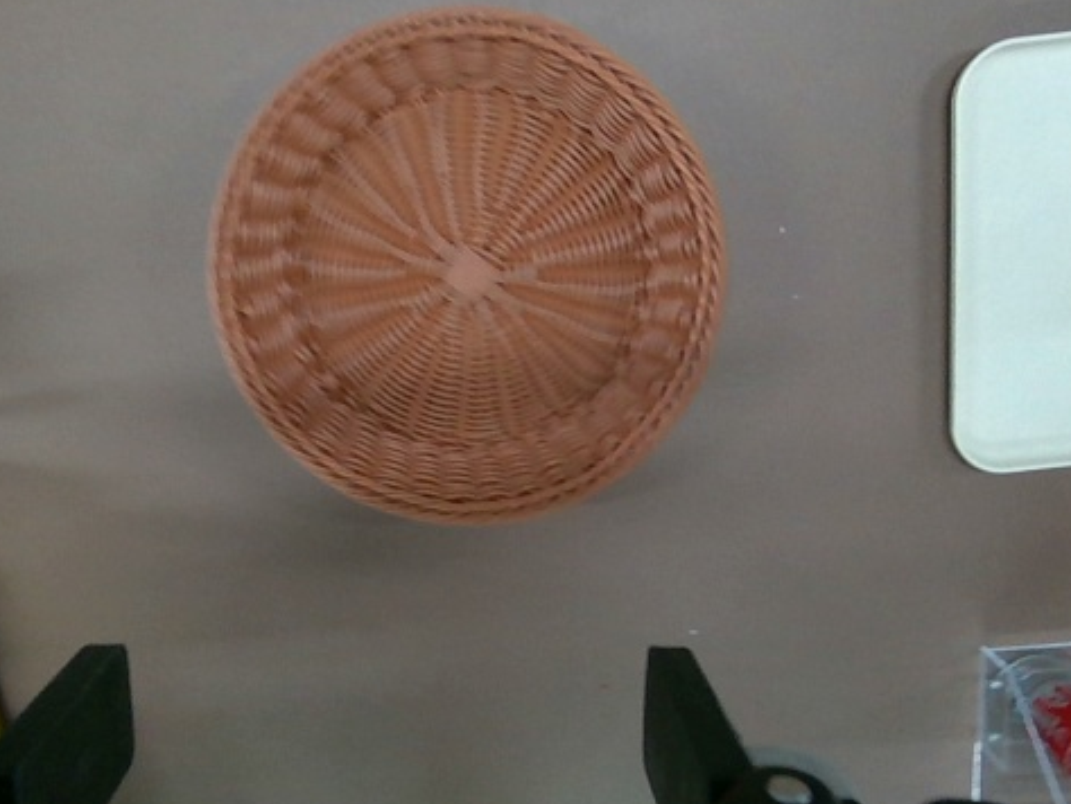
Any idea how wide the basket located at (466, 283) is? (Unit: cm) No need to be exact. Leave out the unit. 29
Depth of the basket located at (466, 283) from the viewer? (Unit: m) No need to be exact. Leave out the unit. 0.55
